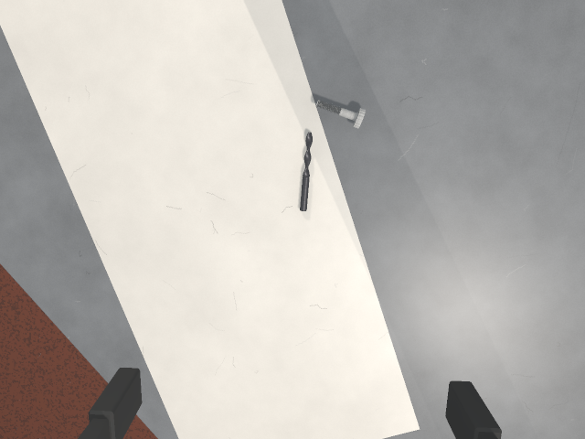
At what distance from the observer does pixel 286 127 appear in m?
0.35

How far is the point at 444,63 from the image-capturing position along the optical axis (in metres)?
0.34

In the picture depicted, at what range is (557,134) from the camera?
0.34 metres

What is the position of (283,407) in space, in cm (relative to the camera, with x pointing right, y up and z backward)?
(-0.8, -16.3, -39.9)

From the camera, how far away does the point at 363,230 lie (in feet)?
1.20

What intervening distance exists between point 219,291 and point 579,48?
0.32m

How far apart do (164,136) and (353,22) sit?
0.17 metres

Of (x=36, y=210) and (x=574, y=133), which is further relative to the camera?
(x=36, y=210)

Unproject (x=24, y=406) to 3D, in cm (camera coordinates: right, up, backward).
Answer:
(-77.5, -53.9, -130.3)

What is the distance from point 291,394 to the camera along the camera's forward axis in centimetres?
39.7

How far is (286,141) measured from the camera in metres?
0.35

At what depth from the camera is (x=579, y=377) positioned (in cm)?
38.5

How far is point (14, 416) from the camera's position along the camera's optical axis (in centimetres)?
131.1

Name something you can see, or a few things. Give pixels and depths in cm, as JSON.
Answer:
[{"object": "bolt", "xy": [345, 112], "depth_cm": 33.6}]

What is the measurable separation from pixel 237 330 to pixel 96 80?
0.23 meters

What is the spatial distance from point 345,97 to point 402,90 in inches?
1.64
